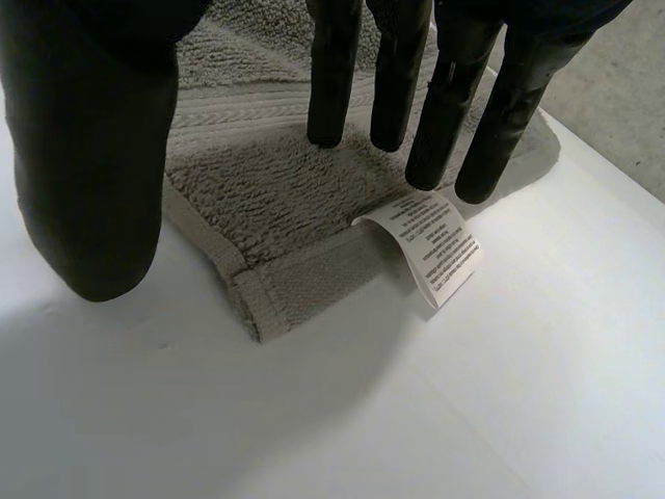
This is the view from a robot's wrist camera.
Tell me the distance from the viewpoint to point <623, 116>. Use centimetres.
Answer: approx. 50.2 cm
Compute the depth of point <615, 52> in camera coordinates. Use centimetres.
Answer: approx. 48.7 cm
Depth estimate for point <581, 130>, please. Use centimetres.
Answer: approx. 53.2 cm
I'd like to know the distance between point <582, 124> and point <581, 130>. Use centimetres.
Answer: approx. 0.8 cm
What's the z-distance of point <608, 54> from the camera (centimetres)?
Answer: approx. 49.1 cm
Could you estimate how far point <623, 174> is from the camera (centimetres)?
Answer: approx. 51.6 cm
